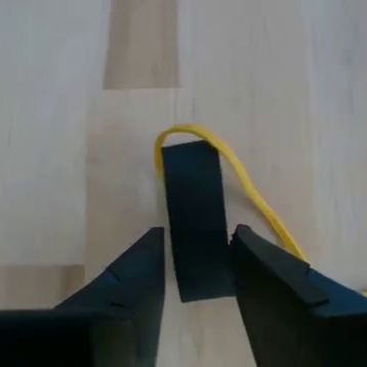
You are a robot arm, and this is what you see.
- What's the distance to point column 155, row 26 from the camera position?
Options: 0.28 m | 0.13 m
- 0.13 m
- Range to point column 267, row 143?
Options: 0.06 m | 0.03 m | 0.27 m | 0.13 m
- 0.13 m
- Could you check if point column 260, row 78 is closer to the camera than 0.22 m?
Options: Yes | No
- Yes
